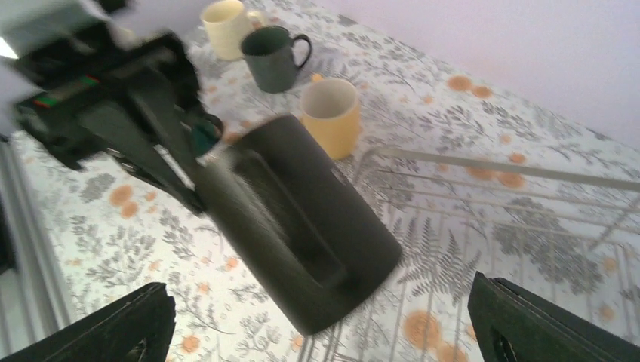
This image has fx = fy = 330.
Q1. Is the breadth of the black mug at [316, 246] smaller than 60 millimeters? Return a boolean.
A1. false

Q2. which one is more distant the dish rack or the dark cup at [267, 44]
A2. dark cup

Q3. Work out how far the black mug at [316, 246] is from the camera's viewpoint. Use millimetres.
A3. 155

